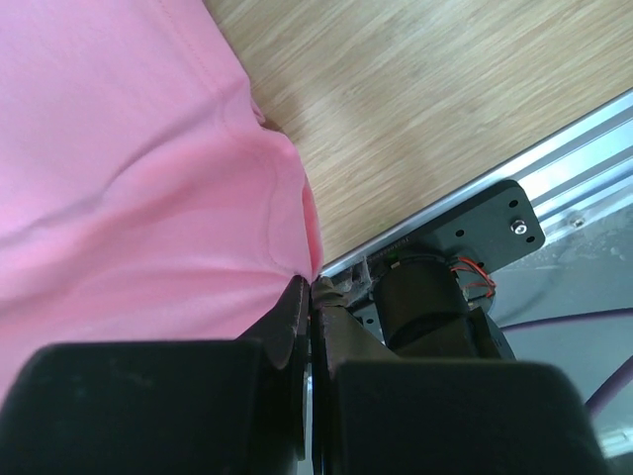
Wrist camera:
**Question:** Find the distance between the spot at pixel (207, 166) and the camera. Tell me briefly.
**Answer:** Roughly 23 centimetres.

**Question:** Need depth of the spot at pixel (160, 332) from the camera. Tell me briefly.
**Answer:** 28 centimetres from the camera.

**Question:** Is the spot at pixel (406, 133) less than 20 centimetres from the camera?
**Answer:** no

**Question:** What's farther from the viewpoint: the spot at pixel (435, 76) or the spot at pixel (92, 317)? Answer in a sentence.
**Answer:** The more distant is the spot at pixel (92, 317).

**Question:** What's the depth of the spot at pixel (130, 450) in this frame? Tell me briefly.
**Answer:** Approximately 3 centimetres.

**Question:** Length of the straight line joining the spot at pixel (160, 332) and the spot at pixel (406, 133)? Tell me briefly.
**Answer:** roughly 22 centimetres

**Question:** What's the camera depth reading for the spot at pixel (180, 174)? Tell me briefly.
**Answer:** Maybe 23 centimetres.

